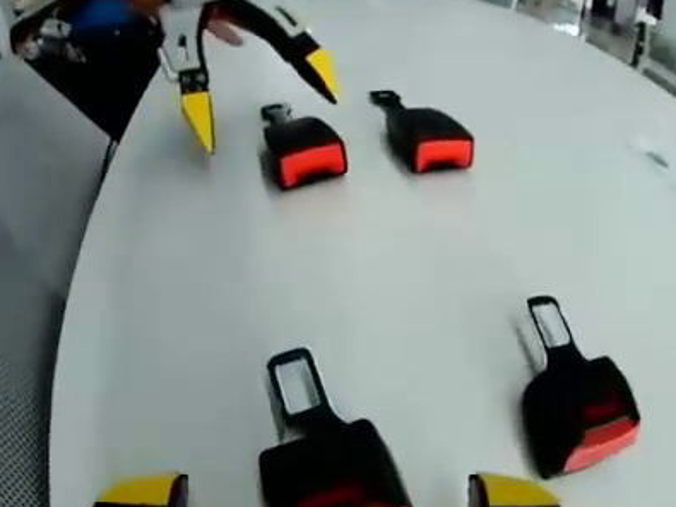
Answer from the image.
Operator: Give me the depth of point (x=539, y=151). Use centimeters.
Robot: Looks like 28.4 cm.
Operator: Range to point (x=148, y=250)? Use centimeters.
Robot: It's roughly 22.1 cm from the lens.
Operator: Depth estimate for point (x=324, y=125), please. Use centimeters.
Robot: That's 25.3 cm.
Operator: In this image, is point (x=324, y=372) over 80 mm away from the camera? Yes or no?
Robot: Yes.
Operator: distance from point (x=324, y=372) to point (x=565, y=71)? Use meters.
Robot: Looks like 0.675 m.
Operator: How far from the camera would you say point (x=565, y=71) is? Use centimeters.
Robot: 50.0 cm or so.
